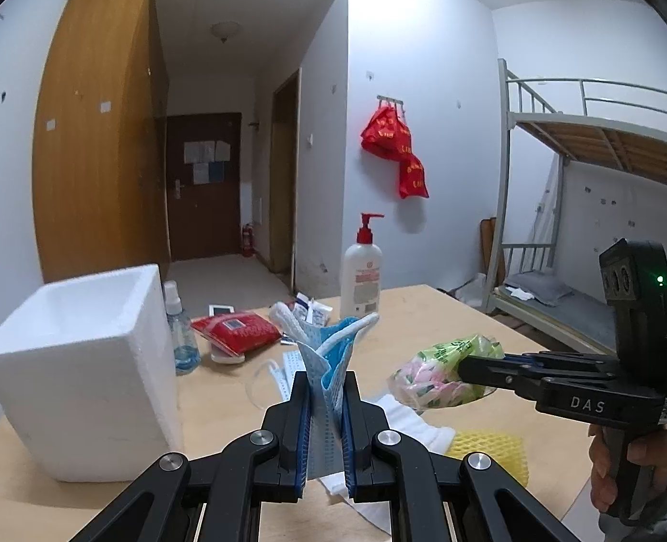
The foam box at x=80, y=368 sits 5.6 inches from the camera.
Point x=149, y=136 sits 81.5 inches from the camera.
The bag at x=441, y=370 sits 7.1 inches from the camera.
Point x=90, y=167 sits 43.2 inches from the camera.
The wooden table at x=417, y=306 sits 24.9 inches from the camera.
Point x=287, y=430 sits 3.0 inches from the camera.
